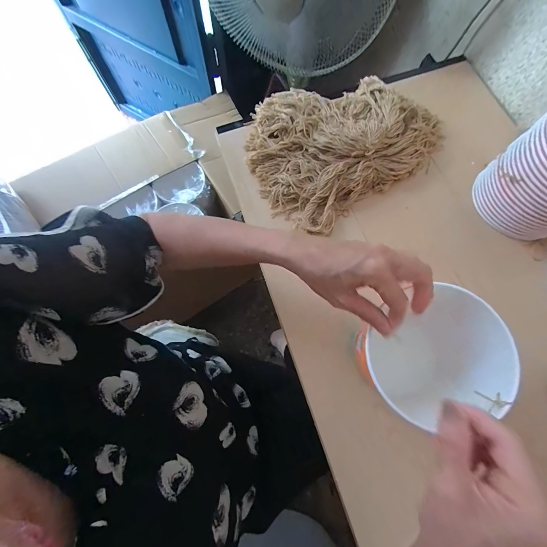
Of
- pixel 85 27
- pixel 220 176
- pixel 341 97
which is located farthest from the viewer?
pixel 85 27

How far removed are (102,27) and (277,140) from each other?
110.3cm

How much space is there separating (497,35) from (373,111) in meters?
0.331

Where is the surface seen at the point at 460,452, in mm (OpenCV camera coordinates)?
(144, 137, 203)

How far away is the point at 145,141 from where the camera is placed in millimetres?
895

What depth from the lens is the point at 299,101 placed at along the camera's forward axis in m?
0.531

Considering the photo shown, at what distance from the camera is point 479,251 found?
20.18 inches

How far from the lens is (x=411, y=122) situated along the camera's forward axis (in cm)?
49.5

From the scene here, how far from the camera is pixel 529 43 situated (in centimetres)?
50.1

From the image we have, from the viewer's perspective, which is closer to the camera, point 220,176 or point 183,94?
point 220,176

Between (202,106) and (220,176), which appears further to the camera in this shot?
(202,106)

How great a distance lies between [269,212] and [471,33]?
608 mm

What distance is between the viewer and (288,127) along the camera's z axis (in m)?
0.510

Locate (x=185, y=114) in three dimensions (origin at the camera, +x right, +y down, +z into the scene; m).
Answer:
(-0.313, -0.563, 0.938)

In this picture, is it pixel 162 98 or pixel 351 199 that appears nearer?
pixel 351 199

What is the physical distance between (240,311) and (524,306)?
0.908 meters

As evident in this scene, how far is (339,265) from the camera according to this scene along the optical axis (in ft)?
0.853

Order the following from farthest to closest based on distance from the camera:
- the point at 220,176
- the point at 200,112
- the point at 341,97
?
the point at 200,112, the point at 220,176, the point at 341,97

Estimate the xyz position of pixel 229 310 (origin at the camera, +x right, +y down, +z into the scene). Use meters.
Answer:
(-0.192, 0.160, 1.147)

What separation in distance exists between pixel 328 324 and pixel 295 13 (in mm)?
688

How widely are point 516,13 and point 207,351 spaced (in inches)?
35.09

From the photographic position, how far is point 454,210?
520mm

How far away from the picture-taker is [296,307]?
20.27 inches
